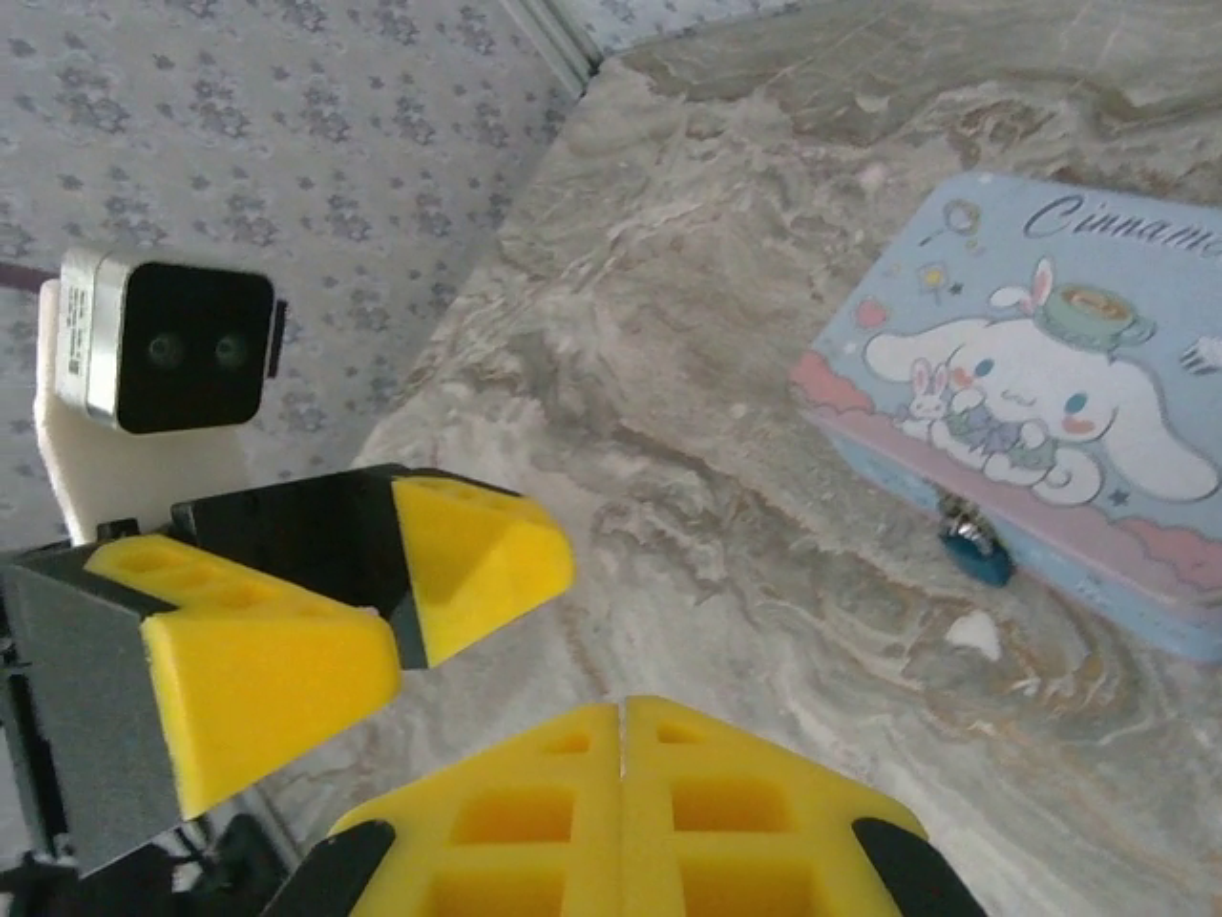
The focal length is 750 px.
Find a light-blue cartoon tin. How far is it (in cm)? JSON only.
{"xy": [1016, 373], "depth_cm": 26.7}
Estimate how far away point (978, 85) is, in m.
0.44
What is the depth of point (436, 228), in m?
0.74
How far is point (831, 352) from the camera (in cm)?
31.9
